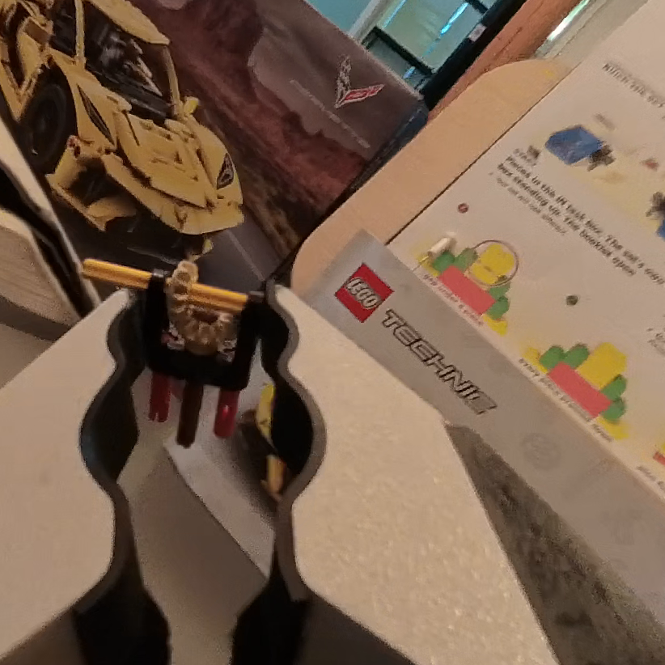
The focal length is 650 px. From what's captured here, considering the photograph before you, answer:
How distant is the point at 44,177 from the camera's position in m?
0.495

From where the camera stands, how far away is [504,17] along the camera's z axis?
4.896 feet

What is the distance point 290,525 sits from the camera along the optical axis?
0.256 feet

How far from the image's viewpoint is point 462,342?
0.370 metres

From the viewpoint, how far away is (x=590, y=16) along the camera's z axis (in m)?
3.670

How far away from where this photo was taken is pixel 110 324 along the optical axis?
4.42 inches

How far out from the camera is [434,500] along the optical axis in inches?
3.36

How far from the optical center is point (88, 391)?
9.5cm
